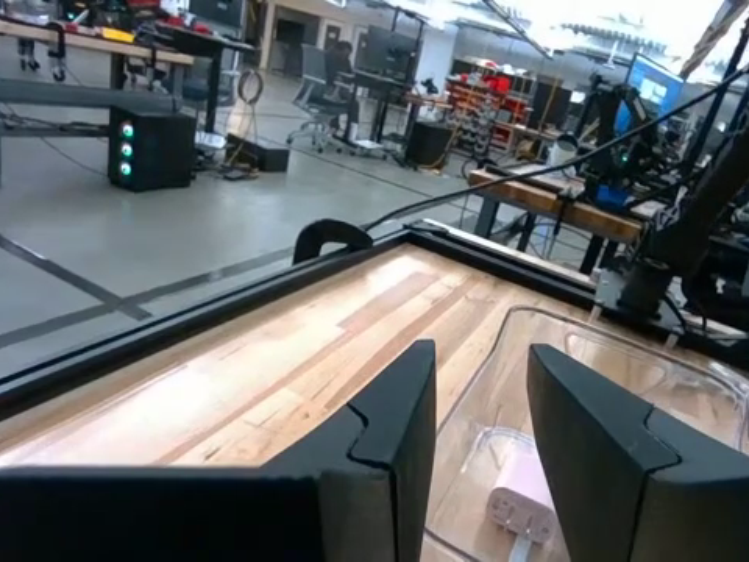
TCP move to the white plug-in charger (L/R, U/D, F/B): right: 0.042 m, down: 0.181 m, forward: 0.150 m
